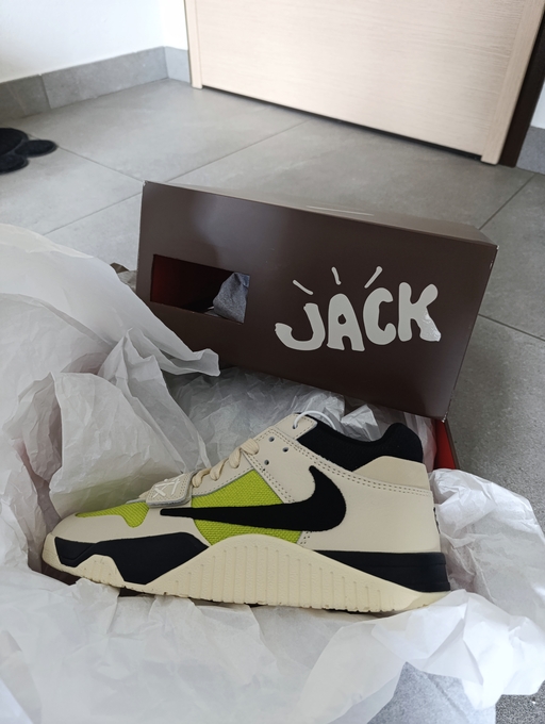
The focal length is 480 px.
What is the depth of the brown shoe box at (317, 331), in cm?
55.2
